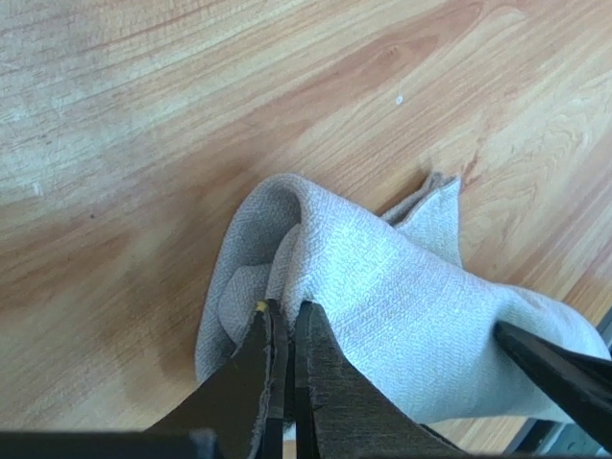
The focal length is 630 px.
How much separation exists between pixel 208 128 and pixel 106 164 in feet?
0.091

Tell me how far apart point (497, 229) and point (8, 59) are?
0.722 ft

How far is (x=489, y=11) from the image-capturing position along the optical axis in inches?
8.87

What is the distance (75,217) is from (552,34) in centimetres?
22.1

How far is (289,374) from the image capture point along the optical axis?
0.101m

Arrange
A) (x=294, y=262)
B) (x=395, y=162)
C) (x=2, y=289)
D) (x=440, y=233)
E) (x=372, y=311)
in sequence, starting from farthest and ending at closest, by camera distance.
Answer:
(x=440, y=233) > (x=395, y=162) > (x=372, y=311) > (x=294, y=262) > (x=2, y=289)

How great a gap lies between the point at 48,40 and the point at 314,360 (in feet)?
0.252

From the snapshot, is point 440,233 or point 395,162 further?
point 440,233

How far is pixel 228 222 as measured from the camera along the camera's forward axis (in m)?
0.162

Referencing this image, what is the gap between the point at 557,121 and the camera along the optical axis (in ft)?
0.974

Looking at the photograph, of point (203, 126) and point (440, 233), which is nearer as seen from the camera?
point (203, 126)

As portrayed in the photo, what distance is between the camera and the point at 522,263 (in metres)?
0.313

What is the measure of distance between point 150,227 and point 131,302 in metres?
0.019

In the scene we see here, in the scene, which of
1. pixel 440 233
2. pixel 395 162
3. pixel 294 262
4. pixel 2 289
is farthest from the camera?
pixel 440 233

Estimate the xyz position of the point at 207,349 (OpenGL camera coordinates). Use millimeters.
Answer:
(-26, -31, -163)

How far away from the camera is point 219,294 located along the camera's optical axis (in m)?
0.162

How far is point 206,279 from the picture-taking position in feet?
0.530

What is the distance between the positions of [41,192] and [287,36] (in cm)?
7.3

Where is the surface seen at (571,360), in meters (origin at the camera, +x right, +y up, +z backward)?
(0.095, -0.047, -0.223)

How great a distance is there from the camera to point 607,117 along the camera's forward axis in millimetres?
343

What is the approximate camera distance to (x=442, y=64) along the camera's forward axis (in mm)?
213

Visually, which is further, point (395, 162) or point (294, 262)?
point (395, 162)

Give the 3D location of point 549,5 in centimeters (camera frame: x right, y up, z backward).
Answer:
(10.0, 9.2, -25.8)
